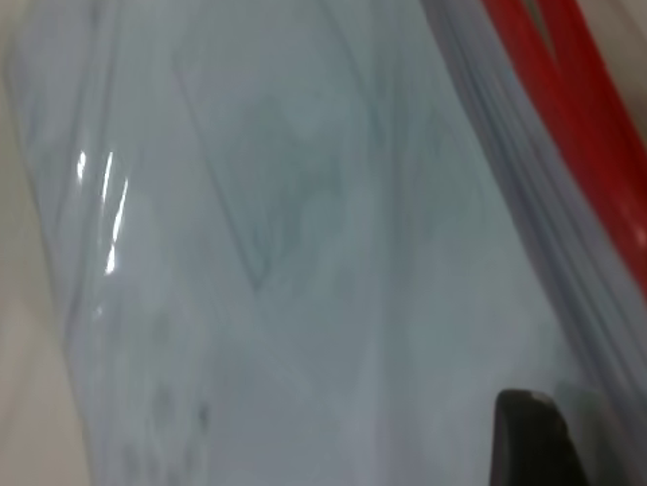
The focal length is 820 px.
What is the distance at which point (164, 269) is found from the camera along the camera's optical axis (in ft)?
0.817

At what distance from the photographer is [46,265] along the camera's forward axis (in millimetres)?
324

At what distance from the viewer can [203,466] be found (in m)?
0.230

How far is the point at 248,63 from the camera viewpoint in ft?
0.716

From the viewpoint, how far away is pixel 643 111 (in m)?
0.135

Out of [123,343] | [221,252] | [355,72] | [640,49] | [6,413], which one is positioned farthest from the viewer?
[6,413]

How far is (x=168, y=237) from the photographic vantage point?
24.9 centimetres

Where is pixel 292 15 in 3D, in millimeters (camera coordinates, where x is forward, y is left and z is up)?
(203, 8, 57)

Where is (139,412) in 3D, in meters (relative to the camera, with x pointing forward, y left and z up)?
(0.260, 0.058, -0.053)

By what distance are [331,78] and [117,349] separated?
5.38 inches

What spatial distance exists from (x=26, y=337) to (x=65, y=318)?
0.123 feet

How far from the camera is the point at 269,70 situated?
210 millimetres

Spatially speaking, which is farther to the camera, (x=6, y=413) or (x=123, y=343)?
(x=6, y=413)

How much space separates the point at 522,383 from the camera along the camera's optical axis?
0.148m

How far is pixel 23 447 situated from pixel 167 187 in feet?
0.493

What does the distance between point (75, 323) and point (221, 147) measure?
114mm

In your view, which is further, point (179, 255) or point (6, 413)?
point (6, 413)
